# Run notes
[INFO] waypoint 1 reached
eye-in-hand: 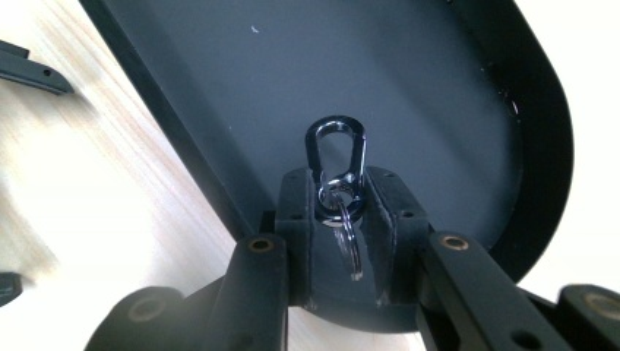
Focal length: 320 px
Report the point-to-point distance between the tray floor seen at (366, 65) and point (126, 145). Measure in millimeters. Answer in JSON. {"value_mm": 127}
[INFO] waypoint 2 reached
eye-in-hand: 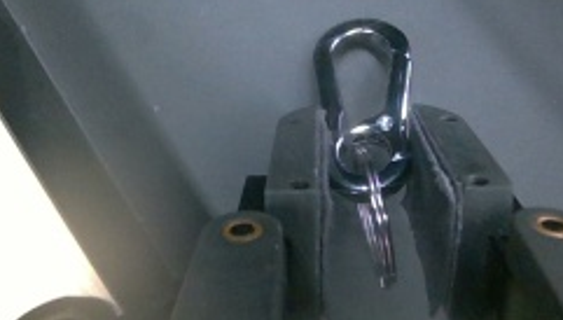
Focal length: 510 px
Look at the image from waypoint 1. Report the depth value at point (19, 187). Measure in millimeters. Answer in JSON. {"value_mm": 157}
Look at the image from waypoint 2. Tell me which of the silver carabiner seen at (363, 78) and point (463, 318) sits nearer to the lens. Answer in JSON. {"value": "point (463, 318)"}
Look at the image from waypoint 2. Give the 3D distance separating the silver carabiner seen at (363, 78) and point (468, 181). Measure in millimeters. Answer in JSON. {"value_mm": 44}
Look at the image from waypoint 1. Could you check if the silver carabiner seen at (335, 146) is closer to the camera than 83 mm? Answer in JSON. {"value": false}
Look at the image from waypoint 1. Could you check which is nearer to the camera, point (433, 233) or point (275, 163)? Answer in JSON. {"value": "point (433, 233)"}
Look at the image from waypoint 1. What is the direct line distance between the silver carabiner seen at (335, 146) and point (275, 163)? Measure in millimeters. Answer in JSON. {"value_mm": 31}
